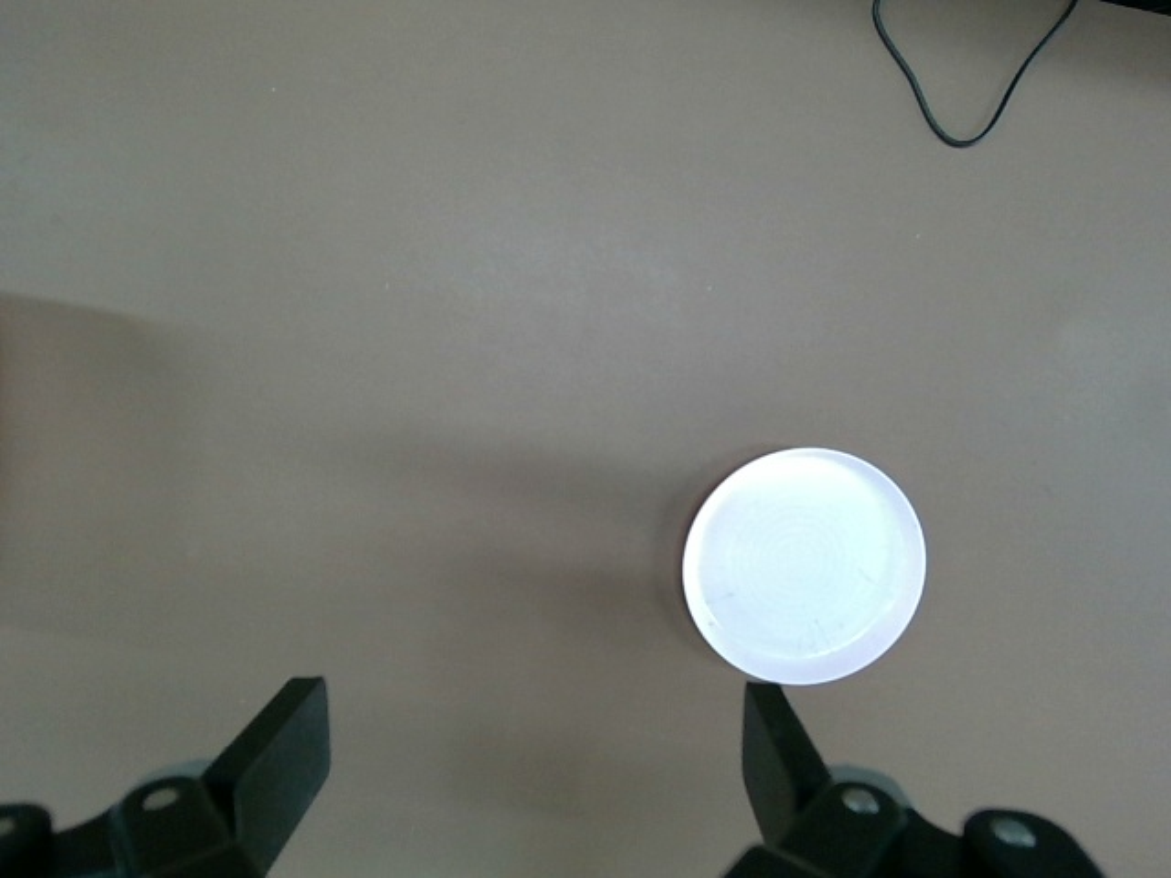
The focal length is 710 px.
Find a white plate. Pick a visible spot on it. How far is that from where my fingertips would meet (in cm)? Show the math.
Where the fingertips would meet: at (543, 699), depth ~ 16.4 cm
White plate: at (807, 553), depth ~ 54.8 cm
Forward = object depth - fingertip depth = 54.8 - 16.4 = 38.4 cm
Right of the fingertips ~ 18.0 cm
Down from the fingertips ~ 2.7 cm
Total distance = sqrt(forward**2 + right**2 + down**2) = sqrt(38.4**2 + 18.0**2 + 2.7**2) = 42.5 cm
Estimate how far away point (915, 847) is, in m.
0.100
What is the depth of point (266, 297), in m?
0.530
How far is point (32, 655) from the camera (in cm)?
55.7
